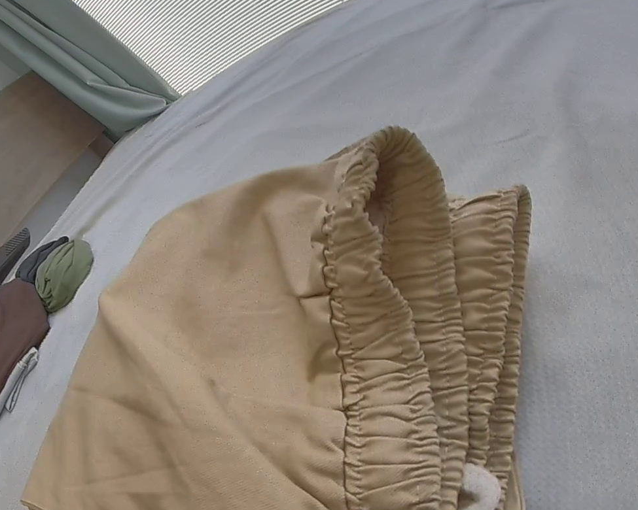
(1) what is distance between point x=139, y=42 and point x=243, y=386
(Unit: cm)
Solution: approximately 135.5cm
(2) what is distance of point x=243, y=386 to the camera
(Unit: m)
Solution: approximately 0.125m
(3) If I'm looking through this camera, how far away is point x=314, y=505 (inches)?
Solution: approximately 3.3in
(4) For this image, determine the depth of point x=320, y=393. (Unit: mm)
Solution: approximately 116mm
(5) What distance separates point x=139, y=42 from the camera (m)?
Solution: approximately 1.045m
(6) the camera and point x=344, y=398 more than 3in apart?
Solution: yes
